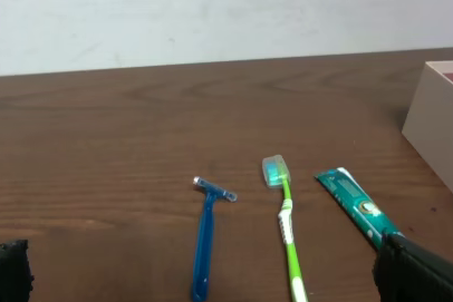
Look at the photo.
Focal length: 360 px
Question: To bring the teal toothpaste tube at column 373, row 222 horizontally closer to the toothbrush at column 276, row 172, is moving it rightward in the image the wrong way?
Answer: Yes.

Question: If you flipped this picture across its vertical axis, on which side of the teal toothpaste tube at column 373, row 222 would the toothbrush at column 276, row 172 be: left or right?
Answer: Right.

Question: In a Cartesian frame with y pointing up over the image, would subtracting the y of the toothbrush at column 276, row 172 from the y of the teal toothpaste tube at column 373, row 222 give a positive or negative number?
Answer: Negative.

